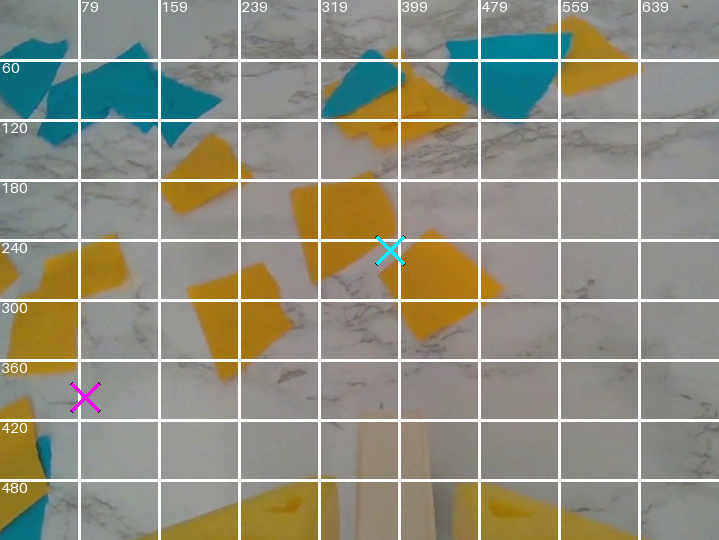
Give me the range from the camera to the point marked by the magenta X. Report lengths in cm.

29.5 centimetres

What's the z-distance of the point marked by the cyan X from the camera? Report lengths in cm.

30.5 centimetres

